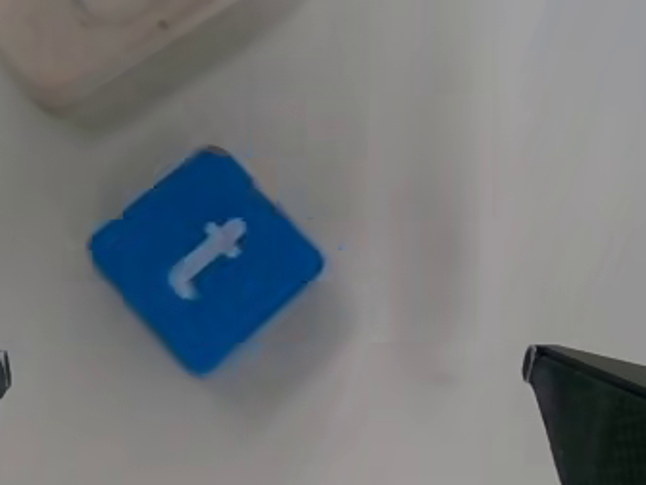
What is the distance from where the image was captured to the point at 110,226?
0.139 metres

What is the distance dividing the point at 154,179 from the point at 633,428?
0.344ft

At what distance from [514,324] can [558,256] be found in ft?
0.057

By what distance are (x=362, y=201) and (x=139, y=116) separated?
0.050 m

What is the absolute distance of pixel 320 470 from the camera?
0.140 m

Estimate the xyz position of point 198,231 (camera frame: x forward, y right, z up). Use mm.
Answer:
(140, -23, 2)

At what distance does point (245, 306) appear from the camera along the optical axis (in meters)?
0.137

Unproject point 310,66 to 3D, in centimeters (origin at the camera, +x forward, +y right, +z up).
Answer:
(16.6, -0.3, 3.7)

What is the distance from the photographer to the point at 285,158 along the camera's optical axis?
159mm

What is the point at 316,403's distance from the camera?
5.66 inches

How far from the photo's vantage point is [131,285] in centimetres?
13.5

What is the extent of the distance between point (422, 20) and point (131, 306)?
9.0 cm

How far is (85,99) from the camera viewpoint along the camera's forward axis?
159 mm

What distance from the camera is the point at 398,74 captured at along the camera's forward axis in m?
0.168

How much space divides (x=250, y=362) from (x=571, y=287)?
66 mm

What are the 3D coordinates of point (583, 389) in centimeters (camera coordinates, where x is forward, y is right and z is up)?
(9.2, 3.1, -1.8)

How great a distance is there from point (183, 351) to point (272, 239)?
0.027 meters

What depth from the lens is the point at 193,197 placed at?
143mm
